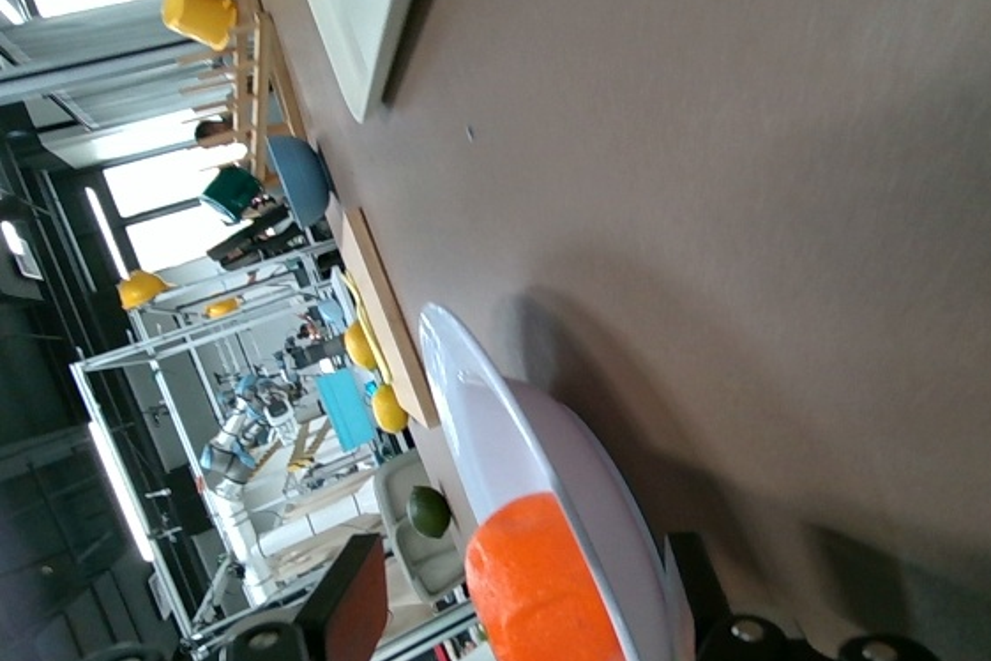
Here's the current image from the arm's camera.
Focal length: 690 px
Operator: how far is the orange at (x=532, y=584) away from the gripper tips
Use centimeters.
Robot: Distance is 7.4 centimeters.
